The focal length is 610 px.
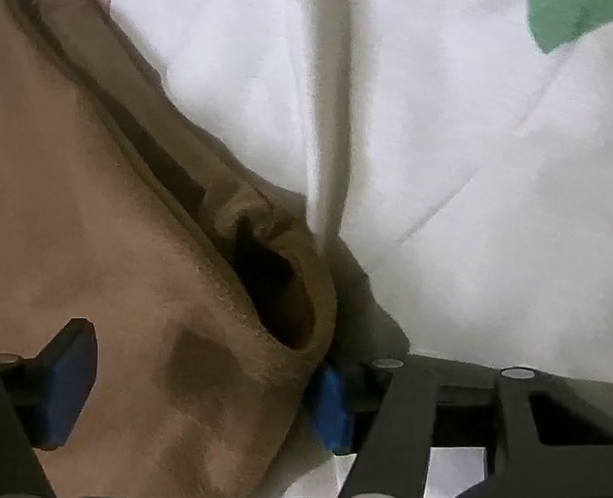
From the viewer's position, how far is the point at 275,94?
16.2 cm

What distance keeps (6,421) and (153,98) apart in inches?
5.69

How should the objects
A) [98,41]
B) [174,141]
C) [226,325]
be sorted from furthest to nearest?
[98,41] → [174,141] → [226,325]

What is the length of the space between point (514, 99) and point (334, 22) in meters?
0.05

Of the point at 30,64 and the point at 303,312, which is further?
the point at 30,64

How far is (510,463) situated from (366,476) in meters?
0.02

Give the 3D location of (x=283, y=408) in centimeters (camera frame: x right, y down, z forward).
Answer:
(-0.4, 3.5, 13.0)

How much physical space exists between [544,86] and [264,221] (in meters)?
0.07

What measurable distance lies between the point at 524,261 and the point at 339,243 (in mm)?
48

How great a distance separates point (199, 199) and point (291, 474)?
0.08 meters

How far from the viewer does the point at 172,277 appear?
0.473 ft

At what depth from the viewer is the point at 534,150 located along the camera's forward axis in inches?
4.57

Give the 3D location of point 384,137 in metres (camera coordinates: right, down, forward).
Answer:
(0.019, -0.026, 0.142)

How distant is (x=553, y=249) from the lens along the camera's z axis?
4.48 inches

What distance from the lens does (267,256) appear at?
14.1 cm

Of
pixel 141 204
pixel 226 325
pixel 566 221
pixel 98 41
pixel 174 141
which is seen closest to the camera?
pixel 566 221

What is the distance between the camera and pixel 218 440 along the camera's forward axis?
0.461ft

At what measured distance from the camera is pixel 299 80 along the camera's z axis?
15.2 cm

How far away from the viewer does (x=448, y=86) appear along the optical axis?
0.425 ft

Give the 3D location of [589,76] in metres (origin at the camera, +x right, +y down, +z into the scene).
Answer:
(0.057, -0.032, 0.106)

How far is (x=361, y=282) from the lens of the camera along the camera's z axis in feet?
0.48

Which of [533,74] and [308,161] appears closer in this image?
[533,74]

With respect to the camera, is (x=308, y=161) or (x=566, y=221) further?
(x=308, y=161)
